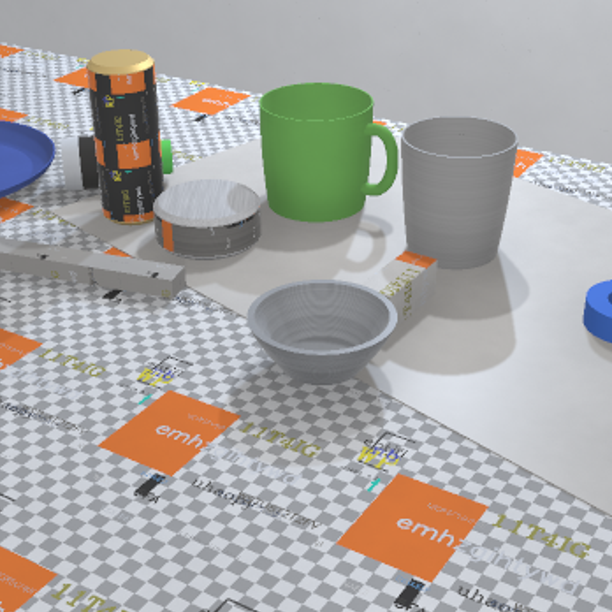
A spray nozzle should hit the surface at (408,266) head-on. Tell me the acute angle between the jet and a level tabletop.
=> 89°
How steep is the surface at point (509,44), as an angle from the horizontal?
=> 90°
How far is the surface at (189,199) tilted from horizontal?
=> 0°
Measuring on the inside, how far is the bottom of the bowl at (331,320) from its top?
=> 0.031m
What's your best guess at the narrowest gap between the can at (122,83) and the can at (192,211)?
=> 0.013m
